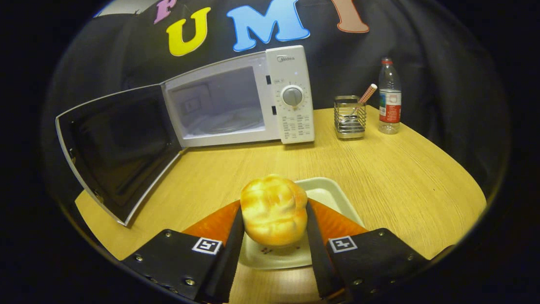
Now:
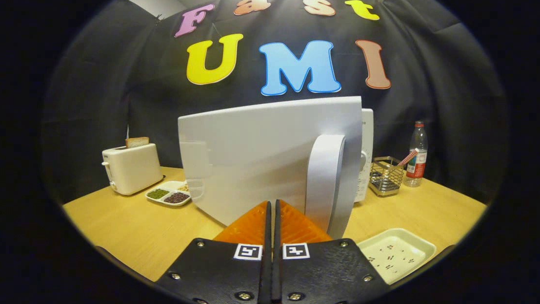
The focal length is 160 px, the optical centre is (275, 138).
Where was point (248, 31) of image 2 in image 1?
[215, 3]
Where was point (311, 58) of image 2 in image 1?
[276, 13]
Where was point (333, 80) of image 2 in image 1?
[301, 28]
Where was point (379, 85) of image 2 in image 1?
[354, 30]
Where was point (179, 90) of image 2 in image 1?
[167, 65]
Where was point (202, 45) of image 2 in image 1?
[177, 24]
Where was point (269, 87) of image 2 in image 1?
[240, 43]
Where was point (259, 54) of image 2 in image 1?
[227, 19]
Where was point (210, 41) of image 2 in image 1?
[184, 19]
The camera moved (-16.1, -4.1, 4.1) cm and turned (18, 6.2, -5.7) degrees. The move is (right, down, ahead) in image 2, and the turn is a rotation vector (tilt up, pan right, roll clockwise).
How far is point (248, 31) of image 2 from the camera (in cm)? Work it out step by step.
Match in image 1: (215, 3)
Lens distortion: too large to triangulate
Estimated depth ~ 62.1 cm
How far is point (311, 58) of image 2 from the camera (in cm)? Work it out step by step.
Match in image 1: (276, 13)
Lens distortion: too large to triangulate
Estimated depth ~ 60.1 cm
